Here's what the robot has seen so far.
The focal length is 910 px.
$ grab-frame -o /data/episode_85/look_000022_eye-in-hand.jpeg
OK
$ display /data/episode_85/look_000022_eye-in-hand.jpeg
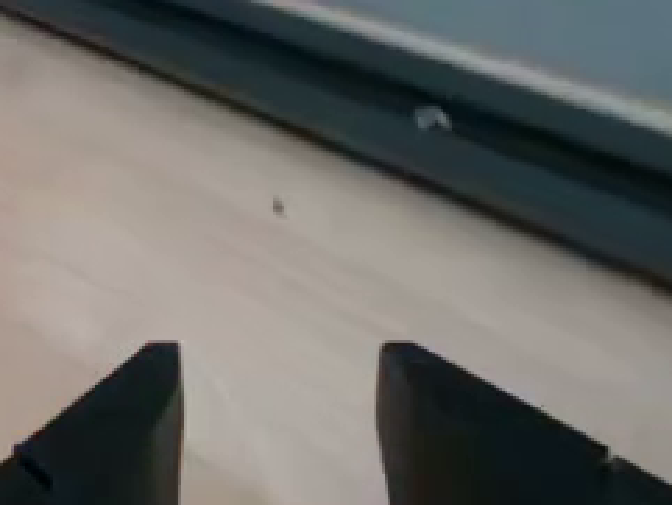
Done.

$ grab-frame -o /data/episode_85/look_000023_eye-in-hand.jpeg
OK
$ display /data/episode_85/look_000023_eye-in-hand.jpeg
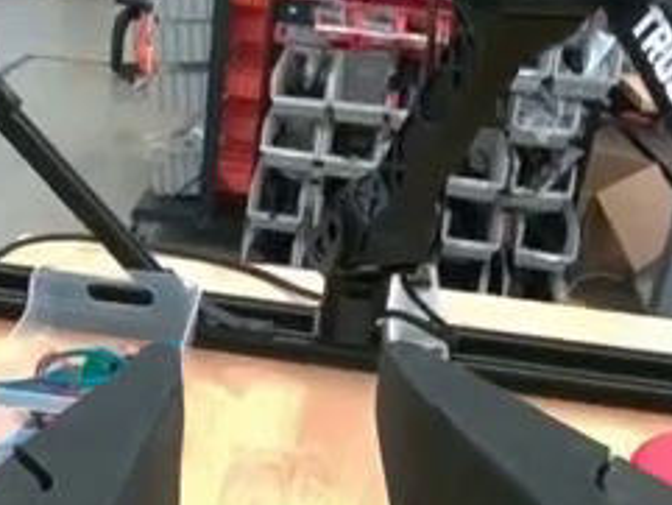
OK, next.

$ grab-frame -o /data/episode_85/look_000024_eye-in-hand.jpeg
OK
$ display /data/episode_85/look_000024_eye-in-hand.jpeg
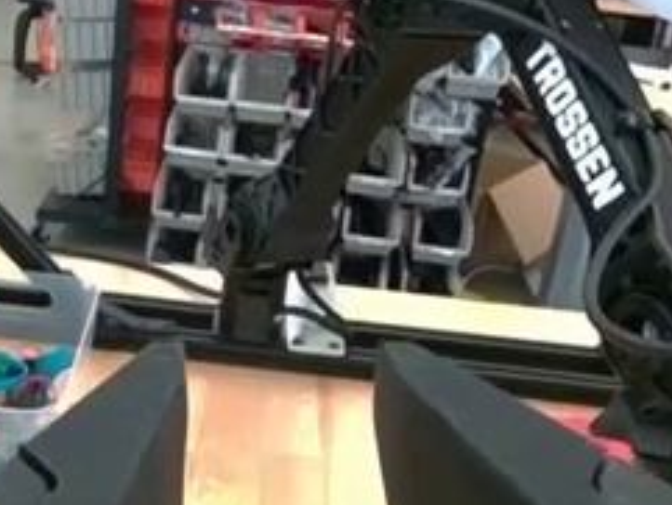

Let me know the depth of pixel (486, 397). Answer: ~0.092 metres
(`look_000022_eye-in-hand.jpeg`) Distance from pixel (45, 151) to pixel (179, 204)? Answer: ~0.043 metres
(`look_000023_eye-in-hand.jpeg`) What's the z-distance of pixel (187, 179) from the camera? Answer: ~2.911 metres
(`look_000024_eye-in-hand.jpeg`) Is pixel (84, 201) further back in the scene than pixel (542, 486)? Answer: yes
